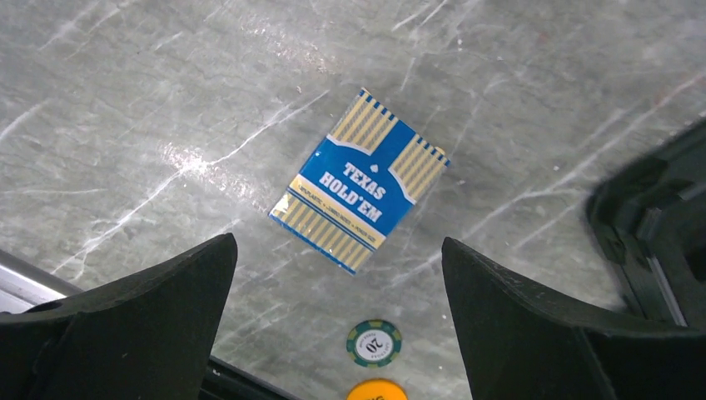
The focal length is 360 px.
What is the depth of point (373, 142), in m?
0.199
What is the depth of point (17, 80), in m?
0.204
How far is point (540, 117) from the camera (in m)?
0.220
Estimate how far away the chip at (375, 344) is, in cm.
26.2
